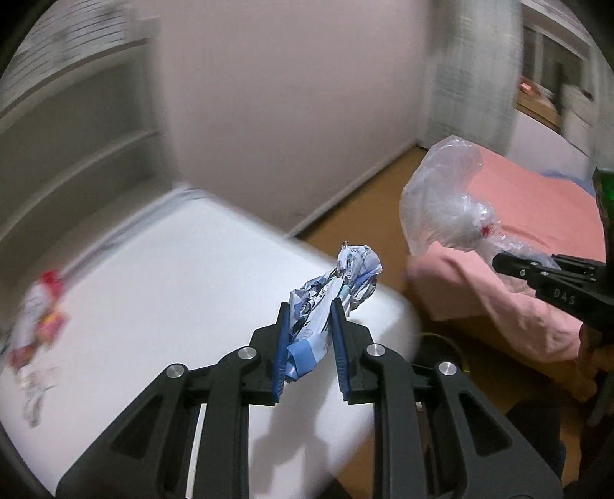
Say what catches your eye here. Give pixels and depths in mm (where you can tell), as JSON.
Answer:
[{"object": "plain wall", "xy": [288, 96], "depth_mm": 731}, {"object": "white desk", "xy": [161, 292], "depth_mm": 220}, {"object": "crumpled blue-and-white paper wrapper", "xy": [334, 292]}]

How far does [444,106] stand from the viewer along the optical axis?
6.783ft

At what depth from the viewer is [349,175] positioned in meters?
1.418

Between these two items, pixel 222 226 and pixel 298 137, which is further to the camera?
pixel 298 137

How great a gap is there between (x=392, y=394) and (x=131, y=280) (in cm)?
29.7

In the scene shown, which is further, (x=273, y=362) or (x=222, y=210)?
(x=222, y=210)

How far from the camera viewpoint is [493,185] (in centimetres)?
97.3

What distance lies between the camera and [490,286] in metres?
0.482

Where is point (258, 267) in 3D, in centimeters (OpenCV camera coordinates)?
(-5.4, 1.9, 25.0)

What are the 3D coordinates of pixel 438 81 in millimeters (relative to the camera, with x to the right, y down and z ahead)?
(1524, -1969, 1919)

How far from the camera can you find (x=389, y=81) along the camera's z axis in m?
1.320

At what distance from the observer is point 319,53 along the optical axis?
0.723 m

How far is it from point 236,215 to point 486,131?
303.6cm

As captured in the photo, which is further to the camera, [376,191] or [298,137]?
[376,191]

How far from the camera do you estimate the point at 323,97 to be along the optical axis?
35.00 inches

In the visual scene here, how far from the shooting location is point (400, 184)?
181.5 cm

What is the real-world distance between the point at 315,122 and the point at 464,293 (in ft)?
2.865

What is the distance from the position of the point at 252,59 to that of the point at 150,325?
0.741 meters
